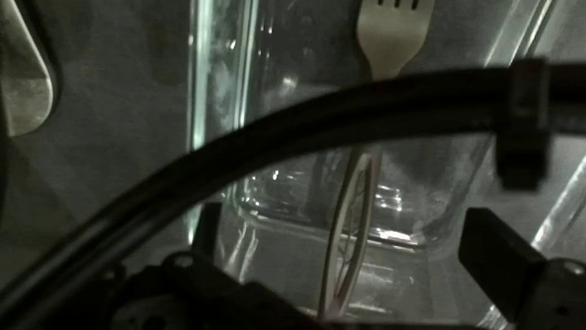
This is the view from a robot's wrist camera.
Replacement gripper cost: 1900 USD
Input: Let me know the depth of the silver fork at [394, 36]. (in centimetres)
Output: 17.3 centimetres
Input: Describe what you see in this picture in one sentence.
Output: A dim close-up view shows a metal fork over a clear glass container on a dark grey surface, with a black cable crossing the view, dark gripper parts at the bottom and part of another metal object at the left edge.
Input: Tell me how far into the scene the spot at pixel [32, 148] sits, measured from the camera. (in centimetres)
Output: 24.0 centimetres
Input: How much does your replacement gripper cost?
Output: 1900 USD
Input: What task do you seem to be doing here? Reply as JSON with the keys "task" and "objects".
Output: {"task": "handling a fork at a glass container, possibly placing it in or taking it out", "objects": ["fork", "clear glass container"]}
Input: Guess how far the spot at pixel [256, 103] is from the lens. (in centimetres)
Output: 20.2 centimetres
